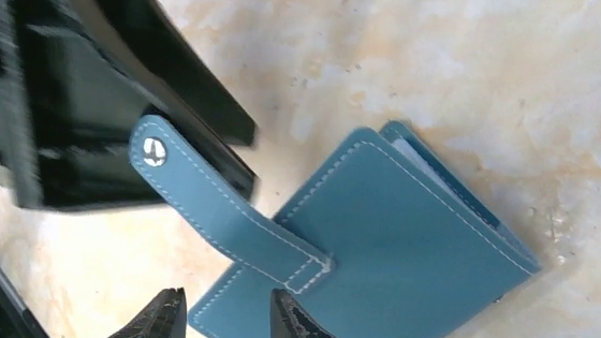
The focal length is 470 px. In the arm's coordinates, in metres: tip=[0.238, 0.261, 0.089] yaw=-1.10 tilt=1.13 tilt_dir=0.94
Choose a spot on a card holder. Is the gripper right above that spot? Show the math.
Card holder: at (383, 246)
Spot straight below the gripper: (349, 289)
Error right in the image ≈ 0.037 m
Error up in the image ≈ 0.017 m
Image right, in the arm's axes = (cos(yaw), sin(yaw)) = (cos(-1.10), sin(-1.10)) = (0.454, -0.891)
Image up, in the arm's axes = (-sin(yaw), cos(yaw)) = (0.891, 0.454)
Move = error right * image right + error up * image up = 0.037 * (0.454, -0.891) + 0.017 * (0.891, 0.454) = (0.032, -0.025) m
New position = tip + move = (0.238, 0.261) + (0.032, -0.025) = (0.270, 0.236) m
Distance to move = sqrt(0.032^2 + (-0.025)^2) = 0.041 m
Lined up (within 0.02 m)? 0.041 >= 0.02, so no
